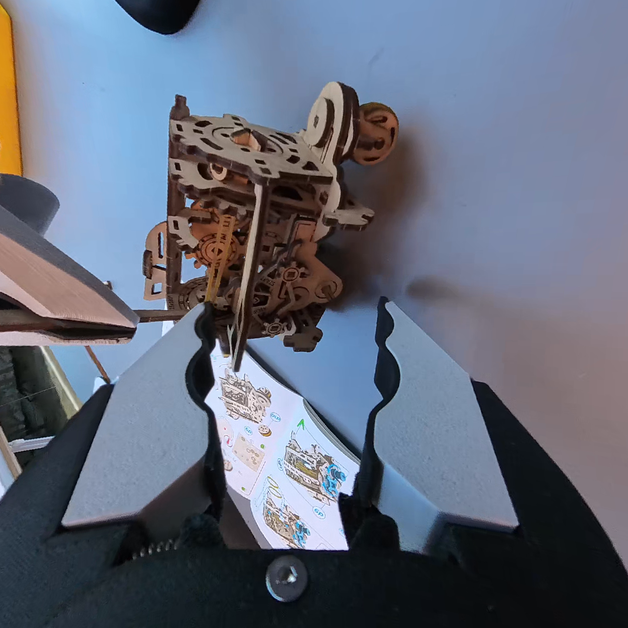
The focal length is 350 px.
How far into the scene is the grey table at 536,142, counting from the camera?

From where the picture was taken, the grey table at 536,142 is about 119 mm away.

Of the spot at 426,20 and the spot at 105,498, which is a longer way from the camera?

Of the spot at 426,20 and the spot at 105,498, the camera is farther from the spot at 426,20.

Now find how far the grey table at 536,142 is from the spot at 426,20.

The 3D distance between the spot at 426,20 and the grey table at 536,142 comes to 58 mm.

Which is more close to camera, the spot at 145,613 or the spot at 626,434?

In the comparison between the spot at 145,613 and the spot at 626,434, the closer to the camera is the spot at 145,613.

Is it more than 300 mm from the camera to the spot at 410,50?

Nope

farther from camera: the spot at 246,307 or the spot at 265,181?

Given the spot at 246,307 and the spot at 265,181, the farther one from the lens is the spot at 246,307.

